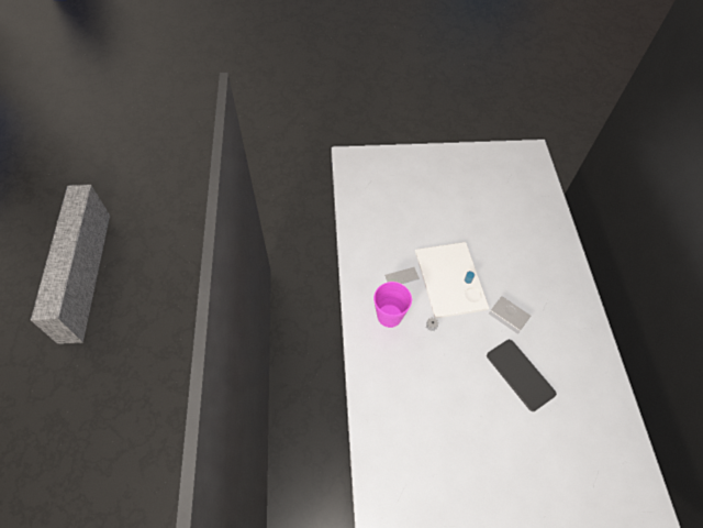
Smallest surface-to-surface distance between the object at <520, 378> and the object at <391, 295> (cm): 19.8cm
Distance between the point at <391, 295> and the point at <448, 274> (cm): 16.4cm
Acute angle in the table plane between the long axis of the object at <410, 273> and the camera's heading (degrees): 71°
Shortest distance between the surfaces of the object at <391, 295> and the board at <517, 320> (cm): 19.5cm
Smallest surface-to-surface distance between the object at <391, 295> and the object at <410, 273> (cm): 4.4cm
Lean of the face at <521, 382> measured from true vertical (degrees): 90°
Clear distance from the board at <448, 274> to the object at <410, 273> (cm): 0.9cm
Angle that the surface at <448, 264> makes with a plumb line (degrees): 90°
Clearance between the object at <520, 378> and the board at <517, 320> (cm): 2.4cm
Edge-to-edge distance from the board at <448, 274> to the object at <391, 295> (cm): 6.9cm
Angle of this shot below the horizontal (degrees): 59°
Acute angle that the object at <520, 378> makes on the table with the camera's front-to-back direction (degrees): 34°
